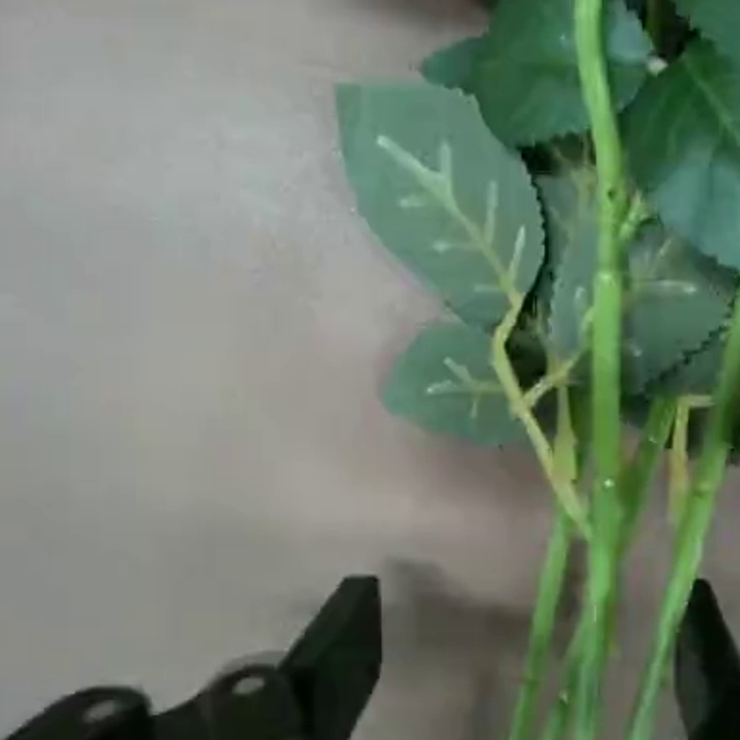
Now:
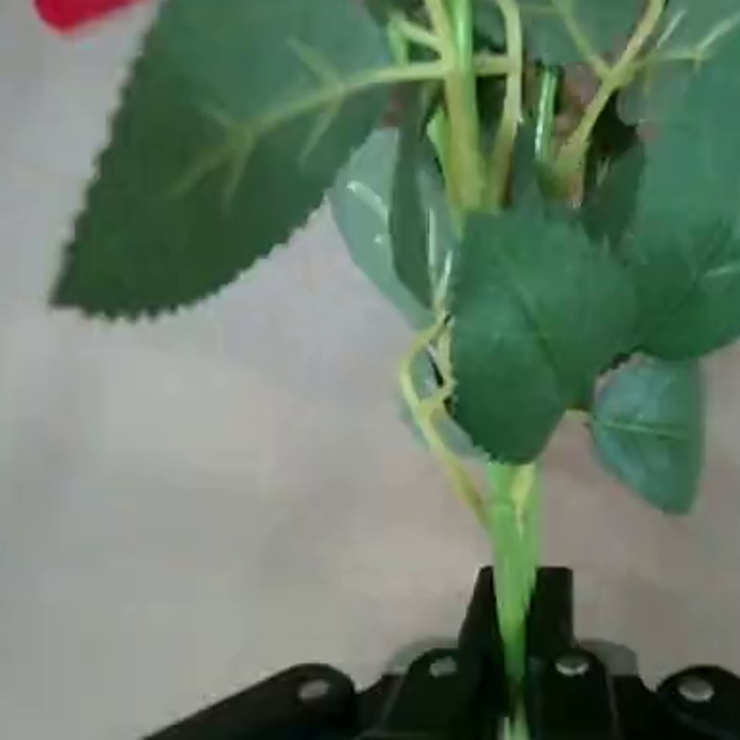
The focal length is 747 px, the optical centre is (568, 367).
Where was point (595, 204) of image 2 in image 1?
moved
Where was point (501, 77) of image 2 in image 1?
moved
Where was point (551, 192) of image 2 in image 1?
moved
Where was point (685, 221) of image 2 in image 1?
moved
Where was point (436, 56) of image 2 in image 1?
moved
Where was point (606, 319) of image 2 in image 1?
moved
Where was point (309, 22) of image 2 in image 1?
moved
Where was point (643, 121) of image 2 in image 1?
moved
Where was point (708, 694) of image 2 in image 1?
on the gripper
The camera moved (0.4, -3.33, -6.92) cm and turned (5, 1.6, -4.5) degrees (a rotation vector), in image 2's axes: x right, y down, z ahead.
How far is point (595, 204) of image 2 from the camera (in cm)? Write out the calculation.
In image 1: it moved, so can't triangulate
Estimated depth ~ 10.9 cm
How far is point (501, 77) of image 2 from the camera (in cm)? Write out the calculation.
In image 1: it moved, so can't triangulate
Estimated depth ~ 10.9 cm
